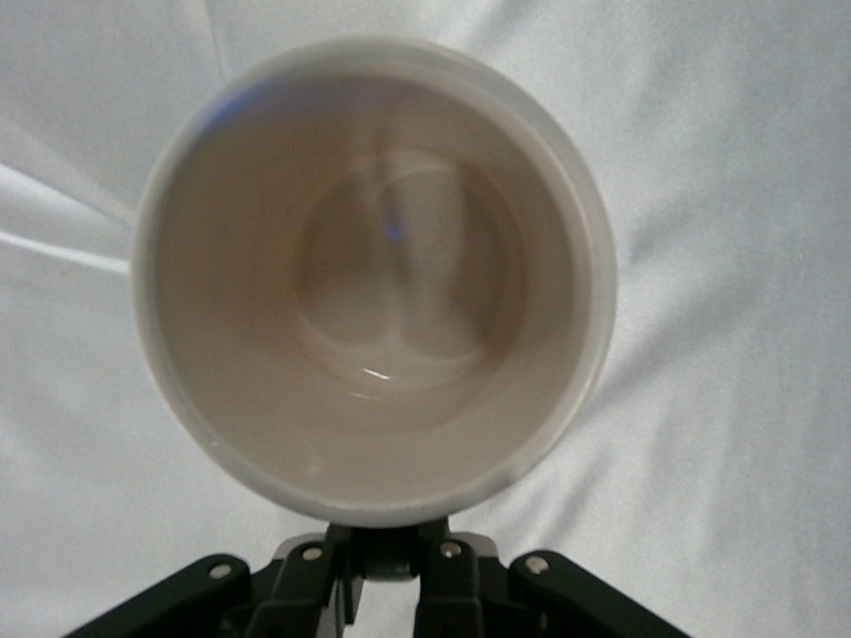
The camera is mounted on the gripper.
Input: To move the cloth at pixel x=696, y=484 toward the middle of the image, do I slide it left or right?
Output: left
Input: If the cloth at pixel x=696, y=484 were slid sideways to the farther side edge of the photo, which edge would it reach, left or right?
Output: left
